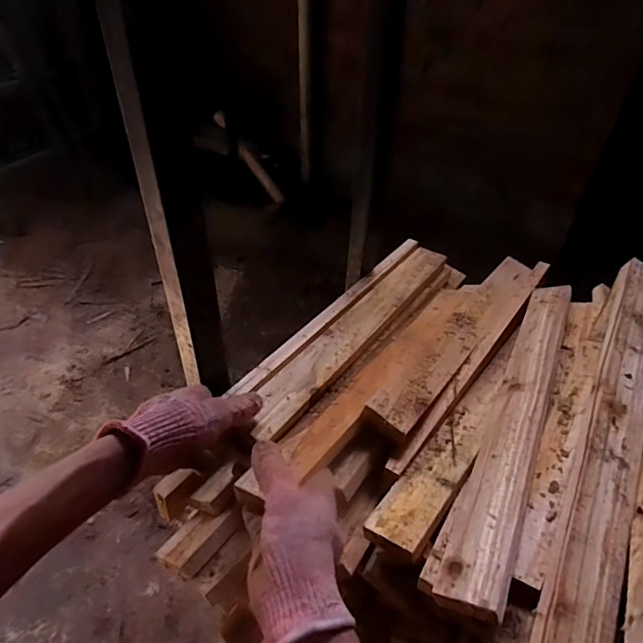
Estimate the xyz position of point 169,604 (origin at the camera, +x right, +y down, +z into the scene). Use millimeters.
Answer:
(-402, 747, 1247)

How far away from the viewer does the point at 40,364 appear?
71.73 inches

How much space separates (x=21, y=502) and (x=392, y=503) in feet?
1.011

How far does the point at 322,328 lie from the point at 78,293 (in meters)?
1.950

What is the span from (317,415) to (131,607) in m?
1.073

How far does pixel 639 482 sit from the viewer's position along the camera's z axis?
437mm

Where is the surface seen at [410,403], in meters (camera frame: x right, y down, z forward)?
(0.097, 0.090, 0.515)

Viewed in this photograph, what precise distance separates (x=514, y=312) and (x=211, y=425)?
48.8cm

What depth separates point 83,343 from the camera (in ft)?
6.317

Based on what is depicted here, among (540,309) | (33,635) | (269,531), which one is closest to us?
(269,531)

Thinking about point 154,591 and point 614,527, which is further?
point 154,591

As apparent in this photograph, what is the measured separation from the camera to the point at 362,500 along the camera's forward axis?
476 millimetres

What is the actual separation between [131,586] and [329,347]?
108.0cm

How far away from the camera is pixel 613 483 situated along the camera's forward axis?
1.413 feet

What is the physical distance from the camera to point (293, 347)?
0.594 m

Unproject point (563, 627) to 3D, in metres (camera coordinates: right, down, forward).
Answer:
(0.180, 0.228, 0.351)

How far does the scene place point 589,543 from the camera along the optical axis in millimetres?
393

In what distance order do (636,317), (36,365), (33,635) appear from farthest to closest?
1. (36,365)
2. (33,635)
3. (636,317)

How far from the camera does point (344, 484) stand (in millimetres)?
469

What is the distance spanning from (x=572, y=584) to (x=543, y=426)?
17.2 cm

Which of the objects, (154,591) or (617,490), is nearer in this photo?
(617,490)

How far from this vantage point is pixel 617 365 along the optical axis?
513 mm

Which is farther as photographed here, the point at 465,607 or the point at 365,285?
the point at 365,285
